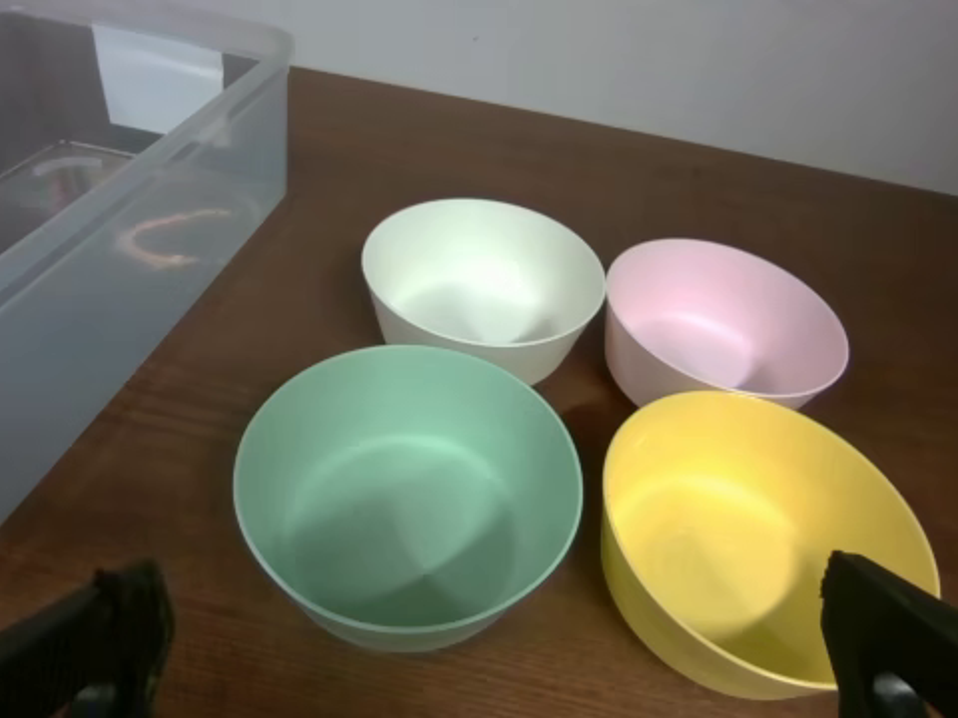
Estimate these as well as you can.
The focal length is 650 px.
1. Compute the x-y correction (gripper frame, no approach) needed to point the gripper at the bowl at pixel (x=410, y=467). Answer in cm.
3 to the left, then 9 down
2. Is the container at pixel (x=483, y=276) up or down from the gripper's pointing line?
down
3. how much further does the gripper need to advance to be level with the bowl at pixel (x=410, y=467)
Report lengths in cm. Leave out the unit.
16
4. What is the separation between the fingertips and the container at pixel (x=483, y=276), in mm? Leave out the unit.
291
